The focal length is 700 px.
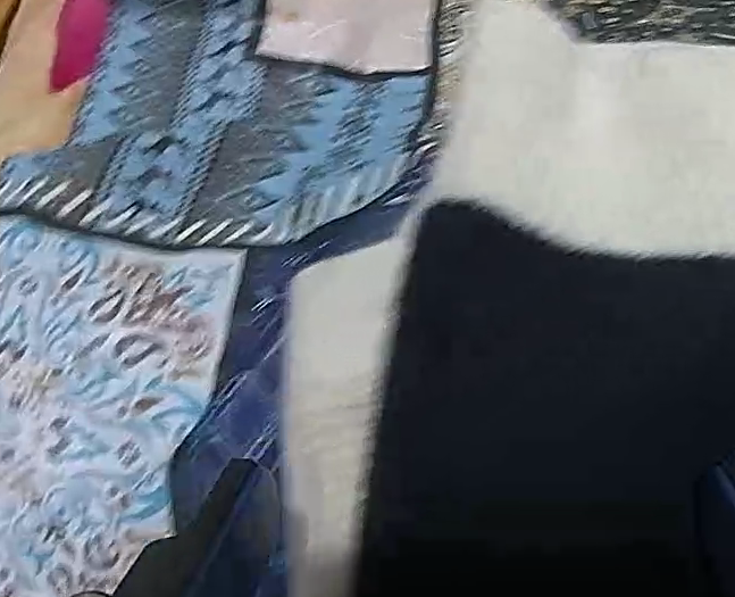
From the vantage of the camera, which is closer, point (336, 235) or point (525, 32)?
point (525, 32)

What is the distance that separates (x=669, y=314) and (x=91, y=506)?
18.2 cm

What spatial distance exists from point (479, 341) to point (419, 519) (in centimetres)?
3.5

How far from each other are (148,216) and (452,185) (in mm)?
163

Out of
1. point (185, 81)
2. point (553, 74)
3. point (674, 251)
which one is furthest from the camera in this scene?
point (185, 81)

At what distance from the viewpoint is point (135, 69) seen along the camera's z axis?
0.333 metres

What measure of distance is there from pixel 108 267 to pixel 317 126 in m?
0.117

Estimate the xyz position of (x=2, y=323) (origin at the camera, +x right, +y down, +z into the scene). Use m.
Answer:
(-0.135, 0.009, 0.232)

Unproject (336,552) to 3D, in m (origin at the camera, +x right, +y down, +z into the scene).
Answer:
(-0.008, 0.053, 0.140)

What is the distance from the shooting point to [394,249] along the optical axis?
17.6 cm

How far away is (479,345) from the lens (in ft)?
0.425

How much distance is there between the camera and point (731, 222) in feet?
0.468

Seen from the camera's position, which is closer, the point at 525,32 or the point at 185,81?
the point at 525,32

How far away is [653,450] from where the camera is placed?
0.374 ft

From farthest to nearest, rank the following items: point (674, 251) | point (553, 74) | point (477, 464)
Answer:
point (553, 74), point (674, 251), point (477, 464)

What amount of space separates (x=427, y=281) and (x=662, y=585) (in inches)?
2.85

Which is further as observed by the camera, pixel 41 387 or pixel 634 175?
pixel 41 387

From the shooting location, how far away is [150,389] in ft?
0.738

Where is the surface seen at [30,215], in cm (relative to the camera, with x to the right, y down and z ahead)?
(-13.7, -3.2, 25.7)

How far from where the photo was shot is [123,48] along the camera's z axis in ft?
1.107

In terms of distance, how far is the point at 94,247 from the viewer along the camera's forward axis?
0.254 metres

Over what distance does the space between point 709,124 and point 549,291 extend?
0.071 metres

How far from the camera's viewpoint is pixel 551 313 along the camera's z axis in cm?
13.2
